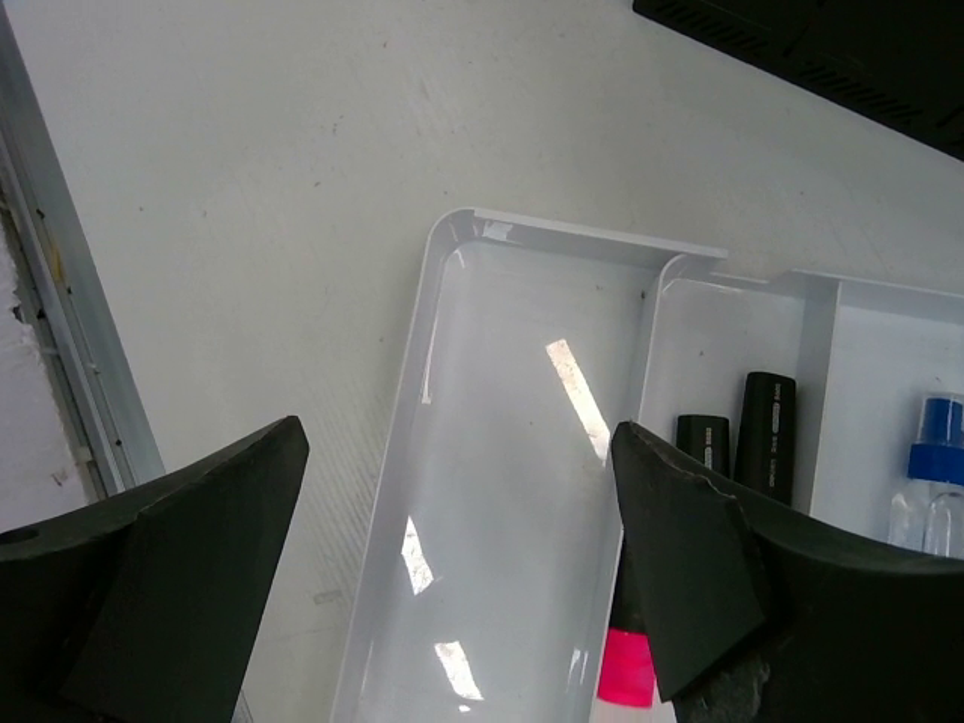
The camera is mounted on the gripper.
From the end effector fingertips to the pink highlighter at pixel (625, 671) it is 17.5 cm.
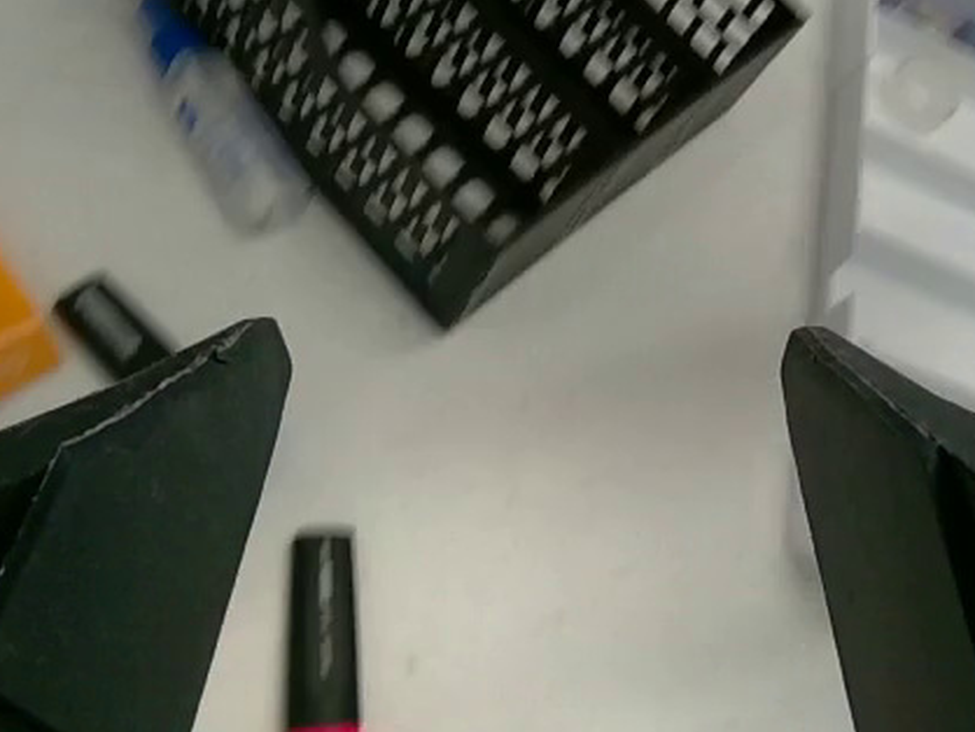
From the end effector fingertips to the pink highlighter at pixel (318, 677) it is 25.1 cm.
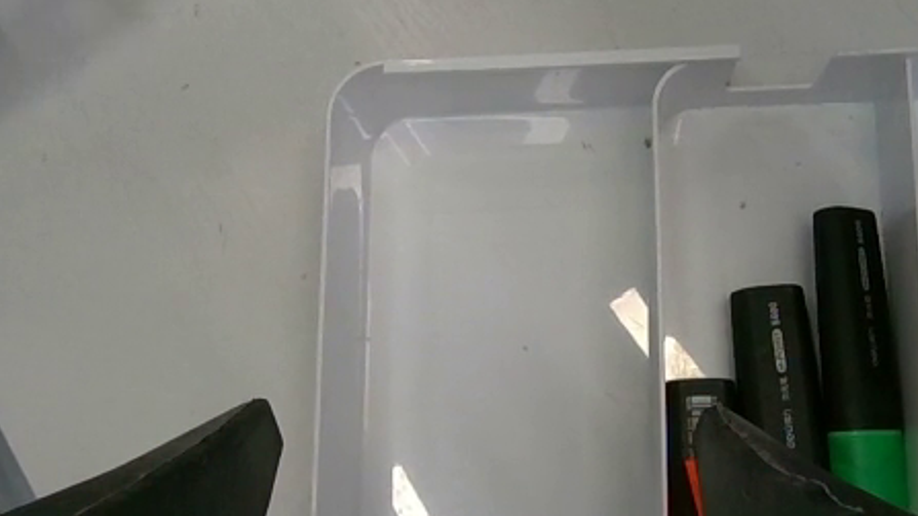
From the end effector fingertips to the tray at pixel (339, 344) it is 13.4 cm.
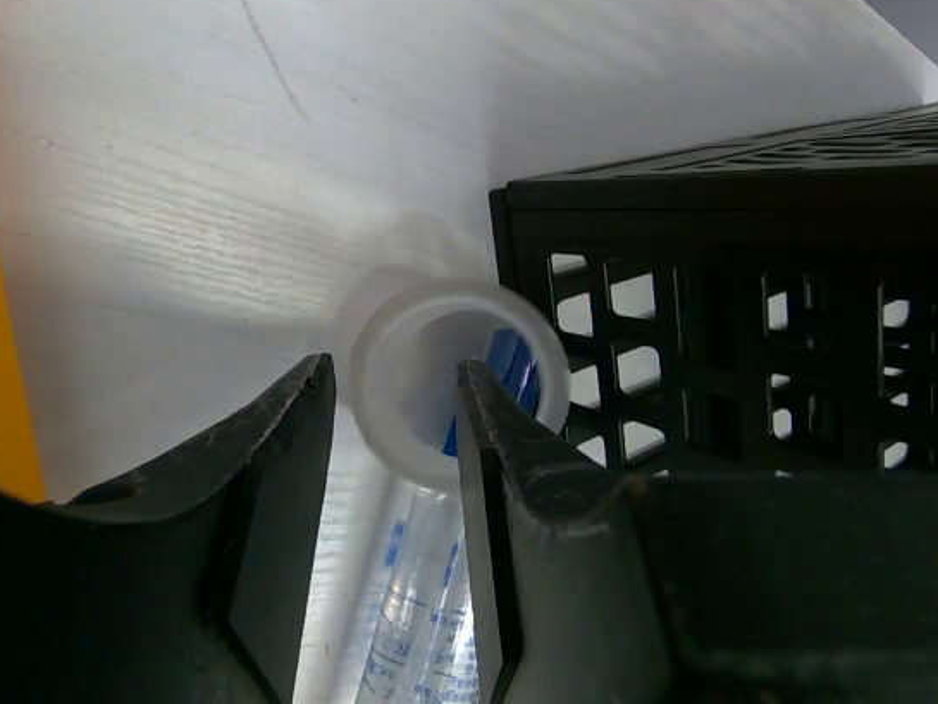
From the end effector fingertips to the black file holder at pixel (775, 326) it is 8.1 cm.
